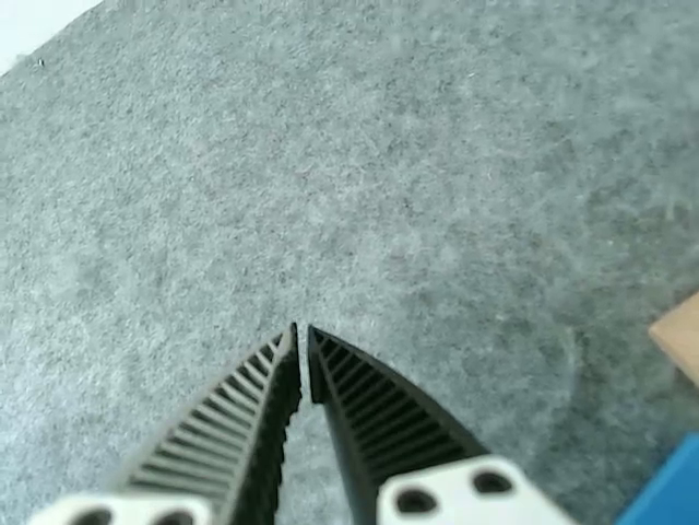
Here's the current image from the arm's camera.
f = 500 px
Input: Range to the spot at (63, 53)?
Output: ~274 mm
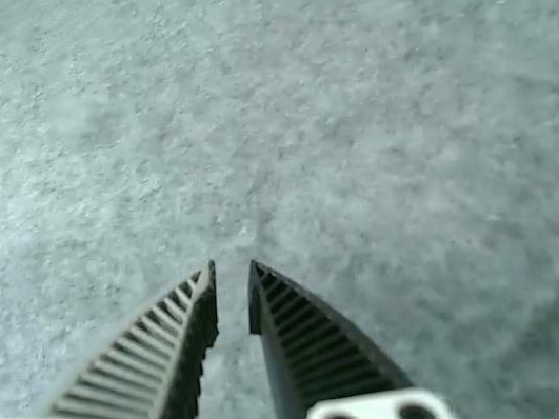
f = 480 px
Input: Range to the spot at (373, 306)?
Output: ~169 mm
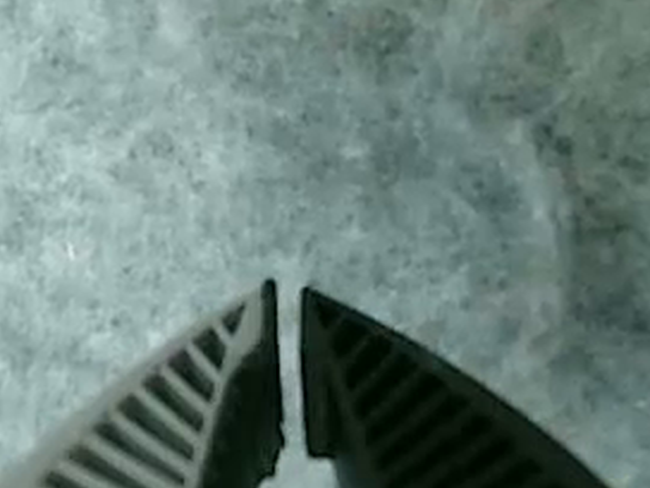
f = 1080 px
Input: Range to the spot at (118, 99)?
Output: ~149 mm
